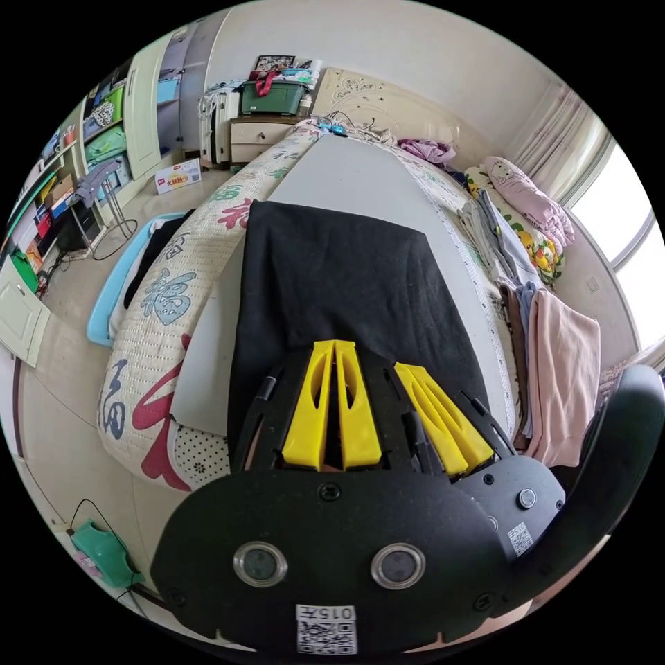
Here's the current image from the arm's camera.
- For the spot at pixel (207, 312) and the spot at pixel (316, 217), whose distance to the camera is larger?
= spot at pixel (316, 217)
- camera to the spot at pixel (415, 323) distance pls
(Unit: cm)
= 22.1
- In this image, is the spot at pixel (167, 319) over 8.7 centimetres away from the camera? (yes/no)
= yes
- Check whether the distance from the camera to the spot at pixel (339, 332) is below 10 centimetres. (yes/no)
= no
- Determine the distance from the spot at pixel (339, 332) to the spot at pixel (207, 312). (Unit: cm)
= 14.4
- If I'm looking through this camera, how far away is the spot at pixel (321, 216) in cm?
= 23.6
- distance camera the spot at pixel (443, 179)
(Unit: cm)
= 92.1
